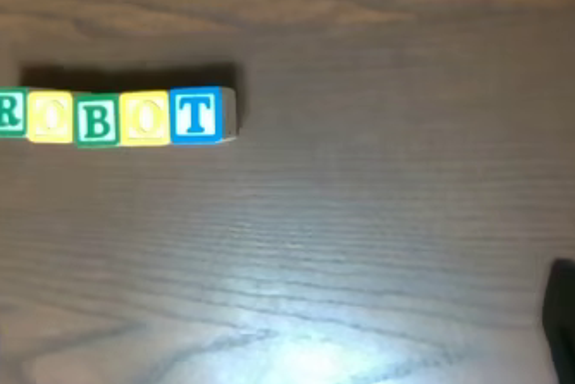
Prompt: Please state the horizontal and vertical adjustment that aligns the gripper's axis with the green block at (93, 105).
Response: Left: 0.092 meters; down: 0.056 meters

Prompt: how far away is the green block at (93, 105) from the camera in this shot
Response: 0.322 meters

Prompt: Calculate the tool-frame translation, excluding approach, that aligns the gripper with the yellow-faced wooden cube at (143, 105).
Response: Left: 0.062 meters; down: 0.053 meters

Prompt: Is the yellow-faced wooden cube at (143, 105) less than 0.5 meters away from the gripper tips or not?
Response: Yep

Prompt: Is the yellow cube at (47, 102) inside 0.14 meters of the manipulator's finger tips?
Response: Nope

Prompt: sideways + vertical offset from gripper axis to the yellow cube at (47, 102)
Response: Left: 0.122 meters; down: 0.058 meters

